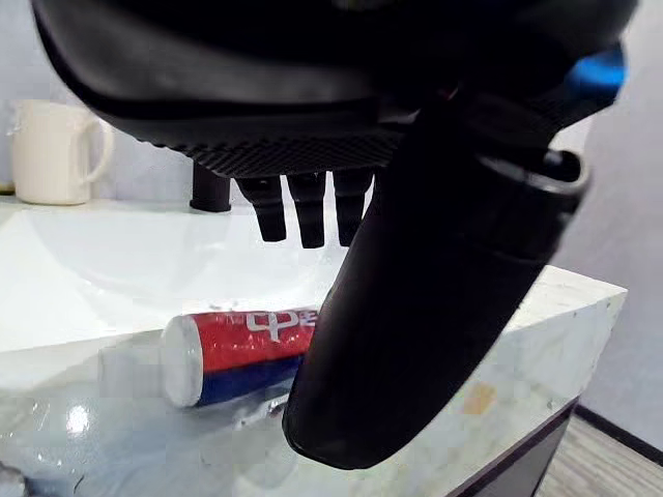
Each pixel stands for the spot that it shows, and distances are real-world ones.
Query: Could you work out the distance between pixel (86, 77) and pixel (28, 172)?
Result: Approximately 50 cm
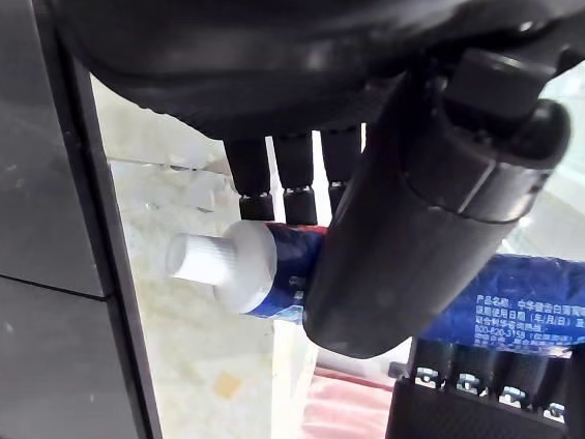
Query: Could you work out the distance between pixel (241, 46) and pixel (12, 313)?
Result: Approximately 48 cm
